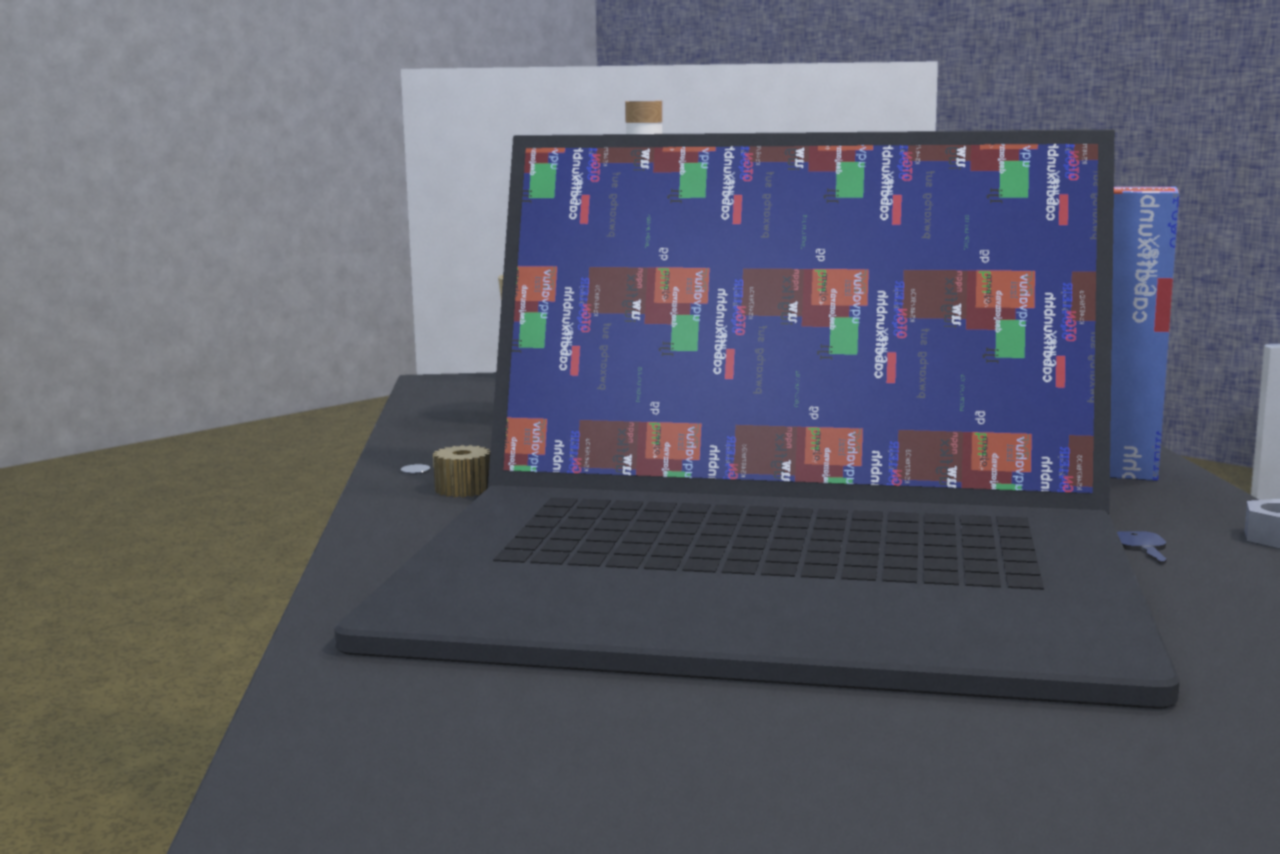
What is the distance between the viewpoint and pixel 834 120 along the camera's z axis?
1488 mm

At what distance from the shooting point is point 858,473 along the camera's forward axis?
2.585 feet

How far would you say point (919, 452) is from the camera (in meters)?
0.783

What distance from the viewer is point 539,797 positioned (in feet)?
1.584

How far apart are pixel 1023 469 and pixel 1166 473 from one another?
0.158 metres

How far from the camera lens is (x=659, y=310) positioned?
32.39 inches

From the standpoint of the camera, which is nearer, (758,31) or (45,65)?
(45,65)

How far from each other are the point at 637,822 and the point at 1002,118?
4.130 meters

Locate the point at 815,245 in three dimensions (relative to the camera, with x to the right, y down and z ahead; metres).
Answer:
(0.102, -0.105, 0.810)

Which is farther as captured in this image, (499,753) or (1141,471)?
(1141,471)

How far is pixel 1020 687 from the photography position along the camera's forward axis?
0.551 meters

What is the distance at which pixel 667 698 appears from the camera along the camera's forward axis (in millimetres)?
560

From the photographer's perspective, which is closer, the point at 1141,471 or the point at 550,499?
the point at 550,499

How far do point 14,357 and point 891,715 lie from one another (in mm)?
4070

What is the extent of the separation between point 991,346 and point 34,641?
98.30 inches

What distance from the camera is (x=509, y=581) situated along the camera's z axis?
0.663 metres

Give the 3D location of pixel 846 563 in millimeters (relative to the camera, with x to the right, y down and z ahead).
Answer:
(100, 66, 678)
